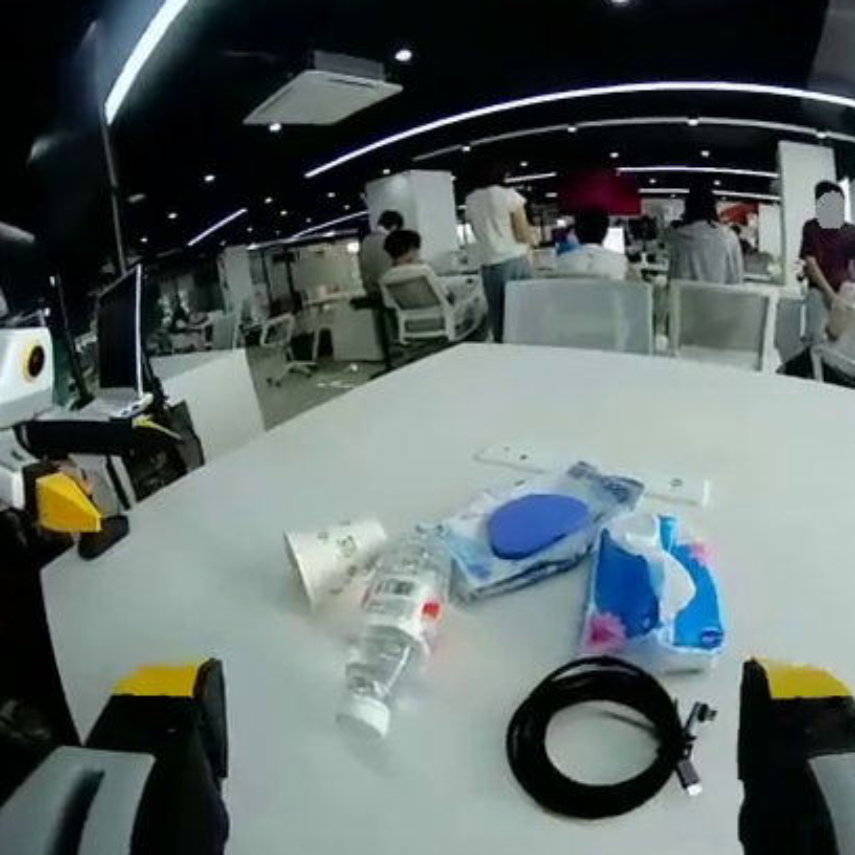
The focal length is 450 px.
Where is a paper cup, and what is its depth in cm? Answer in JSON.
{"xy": [334, 556], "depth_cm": 37.1}
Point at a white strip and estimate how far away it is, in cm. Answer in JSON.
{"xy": [395, 137], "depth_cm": 380.0}
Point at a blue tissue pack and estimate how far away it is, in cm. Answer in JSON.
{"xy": [524, 533], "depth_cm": 42.4}
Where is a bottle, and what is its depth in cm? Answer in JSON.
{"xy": [407, 592], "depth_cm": 31.5}
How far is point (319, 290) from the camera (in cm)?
535.6
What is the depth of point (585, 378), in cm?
87.8
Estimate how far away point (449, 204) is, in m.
5.171
